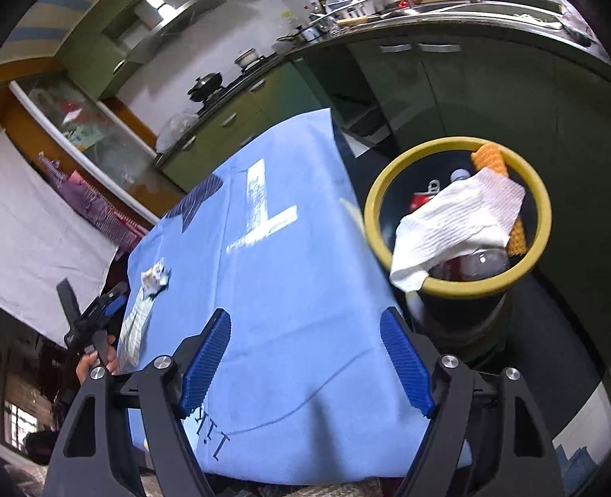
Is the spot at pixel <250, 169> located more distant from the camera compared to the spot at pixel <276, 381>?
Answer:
yes
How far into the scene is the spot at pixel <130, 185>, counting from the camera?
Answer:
about 119.6 cm
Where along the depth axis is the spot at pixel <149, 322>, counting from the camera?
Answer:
about 35.8 cm
